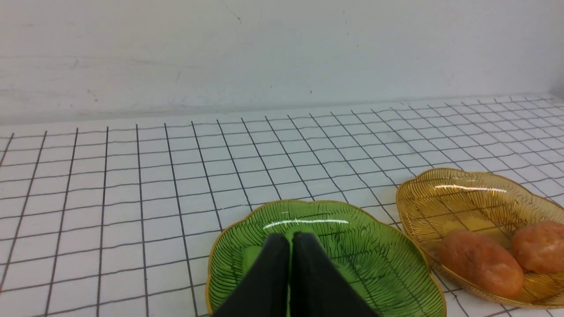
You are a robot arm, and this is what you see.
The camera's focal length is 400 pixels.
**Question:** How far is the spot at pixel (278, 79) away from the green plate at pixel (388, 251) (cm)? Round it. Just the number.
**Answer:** 43

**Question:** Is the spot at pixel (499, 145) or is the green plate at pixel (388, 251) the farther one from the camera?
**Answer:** spot at pixel (499, 145)

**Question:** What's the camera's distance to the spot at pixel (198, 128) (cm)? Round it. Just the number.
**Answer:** 72

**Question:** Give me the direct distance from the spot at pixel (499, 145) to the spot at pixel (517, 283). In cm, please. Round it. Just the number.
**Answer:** 42

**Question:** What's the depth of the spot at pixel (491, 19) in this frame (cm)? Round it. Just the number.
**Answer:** 85

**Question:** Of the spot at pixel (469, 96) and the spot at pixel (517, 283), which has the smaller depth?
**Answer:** spot at pixel (517, 283)

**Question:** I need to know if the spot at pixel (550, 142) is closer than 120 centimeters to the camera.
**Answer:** Yes.

